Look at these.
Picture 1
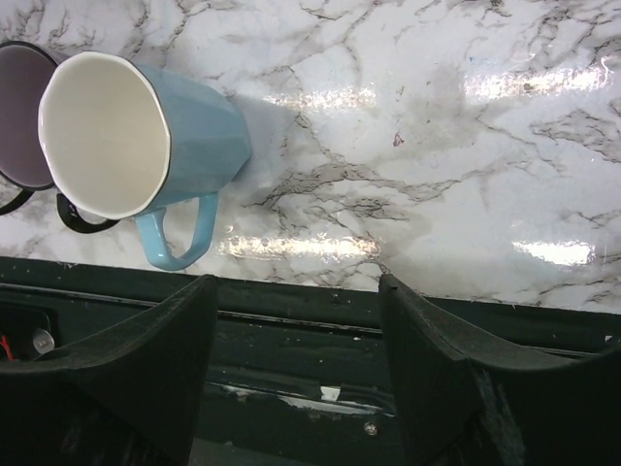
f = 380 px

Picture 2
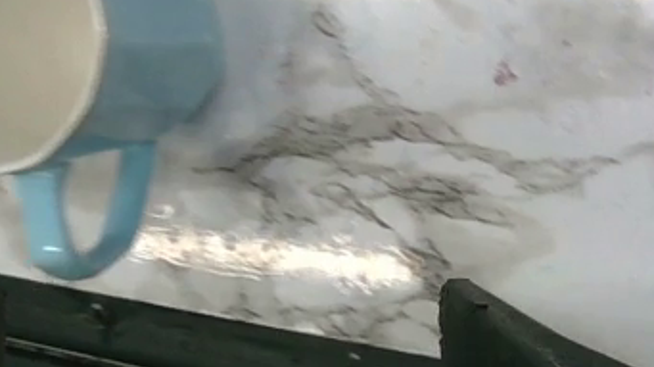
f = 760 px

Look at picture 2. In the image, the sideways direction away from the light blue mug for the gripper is right.
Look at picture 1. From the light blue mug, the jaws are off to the right as seen in the photo.
